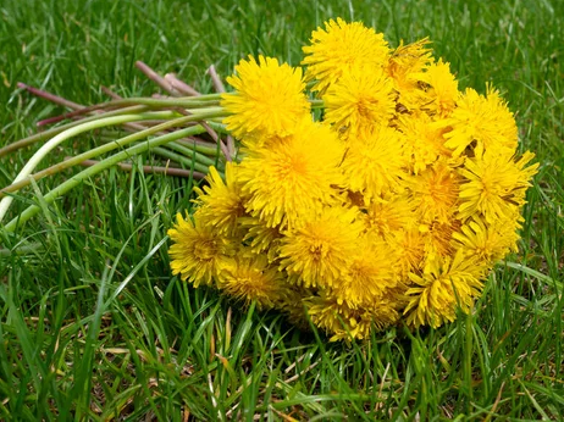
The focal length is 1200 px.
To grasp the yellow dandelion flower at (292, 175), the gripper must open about 4.5cm.
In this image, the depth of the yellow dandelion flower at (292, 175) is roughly 46.9cm.
